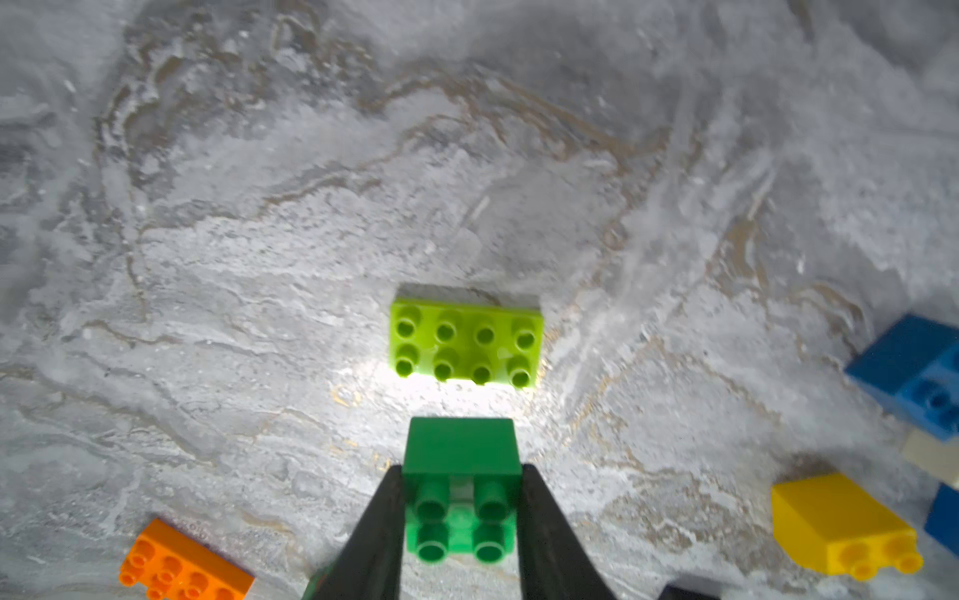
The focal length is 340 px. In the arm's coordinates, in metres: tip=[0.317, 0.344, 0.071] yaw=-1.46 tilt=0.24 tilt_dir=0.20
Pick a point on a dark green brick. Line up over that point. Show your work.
Dark green brick: pixel (462, 448)
Going straight down, the gripper lands at: (467, 485)
Error right in the picture ≈ -0.002 m
Error up in the picture ≈ 0.012 m
Picture right, in the arm's axes = (cos(yaw), sin(yaw)) = (cos(-1.46), sin(-1.46)) = (0.111, -0.994)
Picture up, in the arm's axes = (-sin(yaw), cos(yaw)) = (0.994, 0.111)
Move = error right · picture right + error up · picture up = -0.002 · (0.111, -0.994) + 0.012 · (0.994, 0.111) = (0.012, 0.003) m
Goal = tip + move = (0.317, 0.344) + (0.012, 0.003) = (0.329, 0.347) m
Distance to move = √(0.012² + 0.003²) = 0.012 m
Lined up already (within 0.02 m)? 0.012 < 0.02, so yes
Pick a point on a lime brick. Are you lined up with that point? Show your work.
Lime brick: pixel (467, 341)
Going straight down, the gripper lands at: (467, 485)
Error right in the picture ≈ -0.002 m
Error up in the picture ≈ 0.022 m
Picture right, in the arm's axes = (cos(yaw), sin(yaw)) = (cos(-1.46), sin(-1.46)) = (0.111, -0.994)
Picture up, in the arm's axes = (-sin(yaw), cos(yaw)) = (0.994, 0.111)
Move = error right · picture right + error up · picture up = -0.002 · (0.111, -0.994) + 0.022 · (0.994, 0.111) = (0.022, 0.004) m
Goal = tip + move = (0.317, 0.344) + (0.022, 0.004) = (0.339, 0.348) m
Distance to move = √(0.022² + 0.004²) = 0.022 m
Lined up (within 0.02 m)? 0.022 ≥ 0.02, so no
